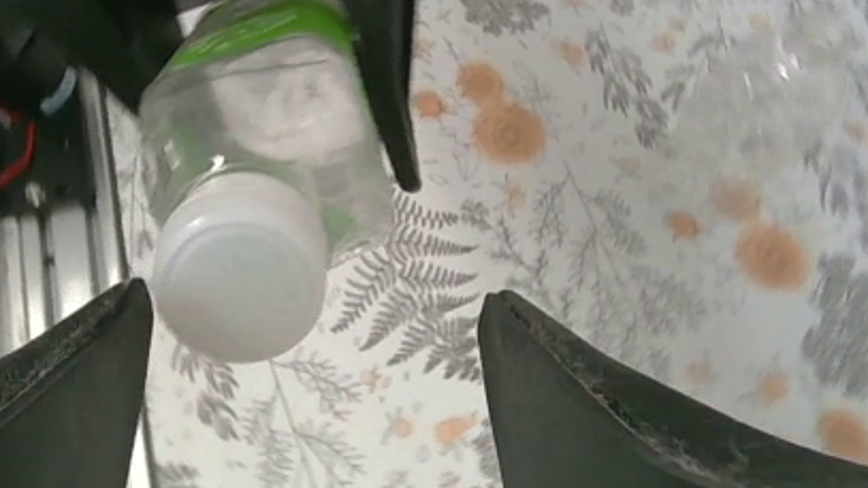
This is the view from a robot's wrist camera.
Prompt: Planning a pinch grasp on the white cap at (239, 275): how wide is it?
Response: 3.0 cm

Prompt: How far does the camera sit from the white cap at (239, 275)?
Response: 14.9 cm

